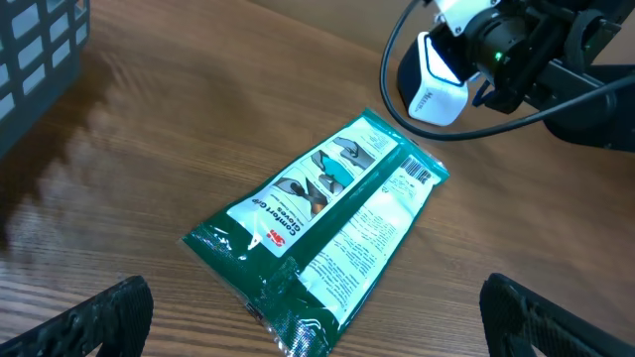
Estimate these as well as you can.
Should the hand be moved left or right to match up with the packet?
From the hand's current position, the packet is to the left.
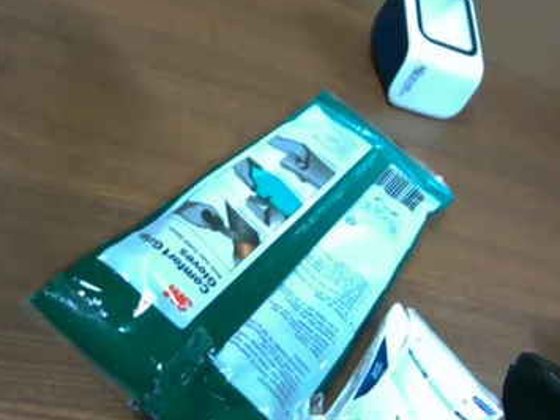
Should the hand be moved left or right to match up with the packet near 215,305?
From the hand's current position, the packet near 215,305 is to the left.
